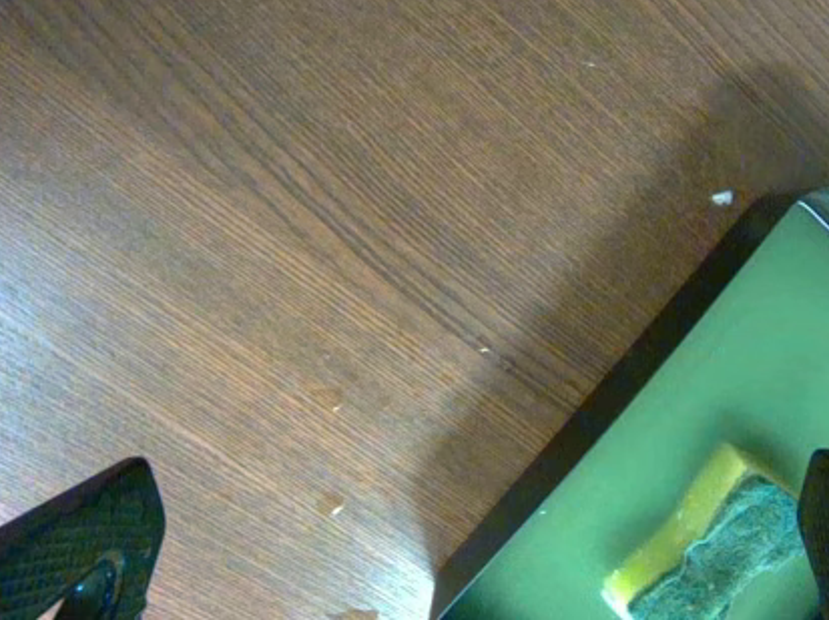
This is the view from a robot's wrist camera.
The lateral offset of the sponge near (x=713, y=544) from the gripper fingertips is 10.4cm right.
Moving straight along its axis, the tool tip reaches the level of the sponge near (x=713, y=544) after 13.7cm.
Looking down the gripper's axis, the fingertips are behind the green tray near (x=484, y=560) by 12.7cm.
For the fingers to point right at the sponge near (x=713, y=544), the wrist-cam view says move down.
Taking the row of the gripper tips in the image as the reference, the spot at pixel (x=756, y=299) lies above it.
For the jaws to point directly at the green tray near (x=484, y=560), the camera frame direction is down.
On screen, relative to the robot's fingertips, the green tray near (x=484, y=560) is lower.
